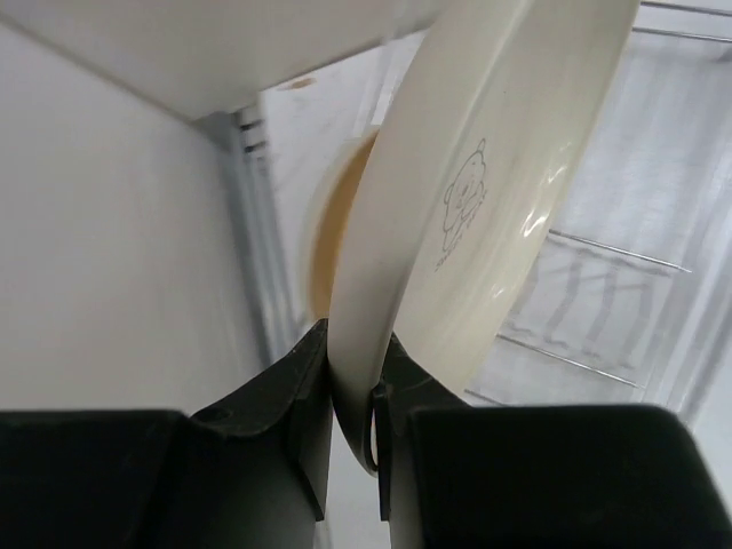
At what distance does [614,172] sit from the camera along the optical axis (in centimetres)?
41.4

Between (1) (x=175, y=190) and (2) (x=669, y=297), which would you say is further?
(1) (x=175, y=190)

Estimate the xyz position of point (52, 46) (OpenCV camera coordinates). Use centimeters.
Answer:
(-29.9, -22.1, 41.8)

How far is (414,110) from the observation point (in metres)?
0.08

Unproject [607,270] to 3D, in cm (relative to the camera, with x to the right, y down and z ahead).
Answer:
(22.2, -1.0, 41.4)

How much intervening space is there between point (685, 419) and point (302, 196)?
1.449ft

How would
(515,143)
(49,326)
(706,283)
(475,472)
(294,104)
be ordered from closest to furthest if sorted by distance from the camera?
(475,472) < (515,143) < (49,326) < (706,283) < (294,104)

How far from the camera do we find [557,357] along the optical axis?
0.43 meters

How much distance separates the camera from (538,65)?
16.3cm

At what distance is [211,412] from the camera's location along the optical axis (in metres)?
0.07

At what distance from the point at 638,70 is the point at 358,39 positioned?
0.916 ft

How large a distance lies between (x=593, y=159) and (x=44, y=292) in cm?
49.2

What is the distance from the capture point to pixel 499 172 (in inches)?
7.52

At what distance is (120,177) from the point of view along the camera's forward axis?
0.46 metres

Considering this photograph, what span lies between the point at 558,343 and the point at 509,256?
0.23 metres

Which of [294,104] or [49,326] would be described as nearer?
[49,326]

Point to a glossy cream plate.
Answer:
[492, 195]

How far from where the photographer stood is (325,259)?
296 mm
